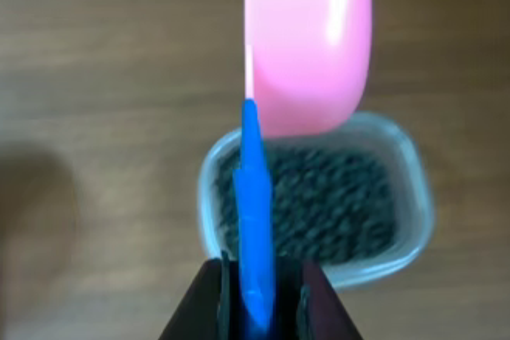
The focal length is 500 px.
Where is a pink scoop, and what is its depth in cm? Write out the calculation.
Position in the image: (309, 13)
Edges: (245, 16), (371, 16)
Size in the image = 371 − 245 = 126 px
Actual size ≈ 3.3 cm
Distance = focal length × actual size / size in the image = 500 × 3.3 / 126 = 13.1 cm
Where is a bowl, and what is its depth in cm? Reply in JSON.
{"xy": [368, 132], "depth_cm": 38.7}
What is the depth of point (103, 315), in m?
0.381
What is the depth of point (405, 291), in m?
0.401
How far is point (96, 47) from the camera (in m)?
0.479
